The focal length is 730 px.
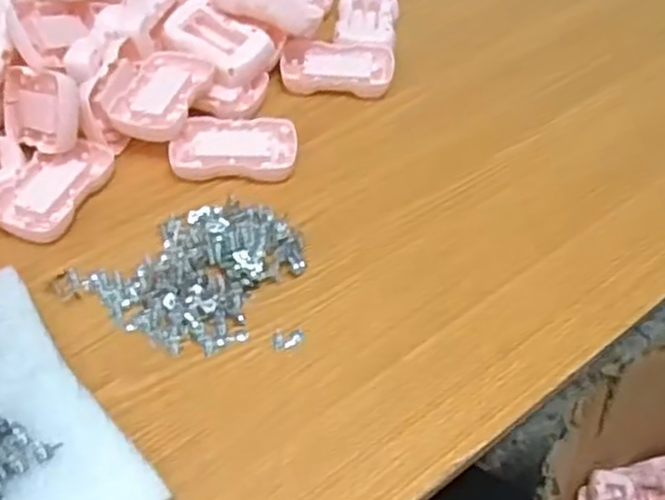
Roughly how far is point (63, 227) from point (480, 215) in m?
0.279

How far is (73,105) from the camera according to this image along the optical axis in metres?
0.488

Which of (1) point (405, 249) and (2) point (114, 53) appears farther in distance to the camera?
(2) point (114, 53)

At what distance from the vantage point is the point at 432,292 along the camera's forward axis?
0.454 meters

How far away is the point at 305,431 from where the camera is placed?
0.389 m

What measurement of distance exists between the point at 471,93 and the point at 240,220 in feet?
0.765

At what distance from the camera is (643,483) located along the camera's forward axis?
39.51 inches

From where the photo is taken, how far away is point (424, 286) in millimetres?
457

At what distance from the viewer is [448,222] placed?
496 mm

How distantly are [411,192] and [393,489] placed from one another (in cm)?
21.8

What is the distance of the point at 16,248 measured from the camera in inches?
18.01

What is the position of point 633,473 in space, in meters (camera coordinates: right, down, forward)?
(0.401, 0.299, 1.009)

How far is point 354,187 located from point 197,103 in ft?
0.455

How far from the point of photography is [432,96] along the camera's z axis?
0.598 metres

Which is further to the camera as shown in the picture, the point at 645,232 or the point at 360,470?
the point at 645,232

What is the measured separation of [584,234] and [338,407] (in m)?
0.211

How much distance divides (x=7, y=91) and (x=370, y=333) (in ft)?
1.074

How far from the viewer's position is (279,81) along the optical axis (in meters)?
0.586

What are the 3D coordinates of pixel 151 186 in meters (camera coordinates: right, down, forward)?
(-0.128, -0.045, 0.508)

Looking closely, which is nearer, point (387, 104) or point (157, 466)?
point (157, 466)

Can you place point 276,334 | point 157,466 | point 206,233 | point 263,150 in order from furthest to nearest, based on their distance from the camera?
1. point 263,150
2. point 206,233
3. point 276,334
4. point 157,466

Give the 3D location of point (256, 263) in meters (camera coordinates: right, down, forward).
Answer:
(-0.048, 0.008, 0.454)

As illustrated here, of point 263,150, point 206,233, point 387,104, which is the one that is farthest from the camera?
point 387,104
